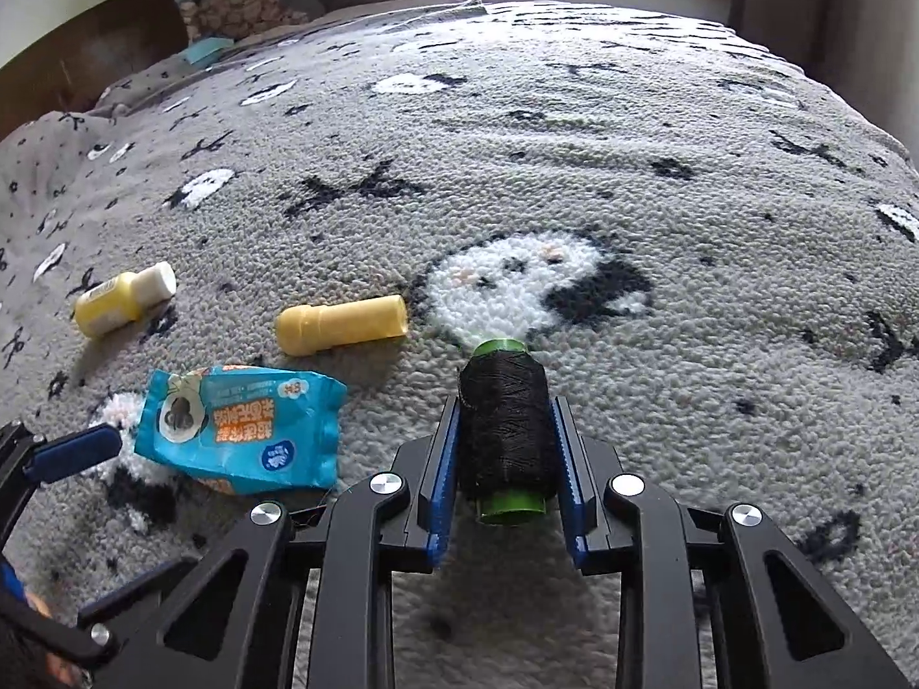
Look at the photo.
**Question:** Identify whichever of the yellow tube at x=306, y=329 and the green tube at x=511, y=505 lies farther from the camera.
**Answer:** The yellow tube.

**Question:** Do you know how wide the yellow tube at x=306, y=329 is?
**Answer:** Around 1.6 centimeters.

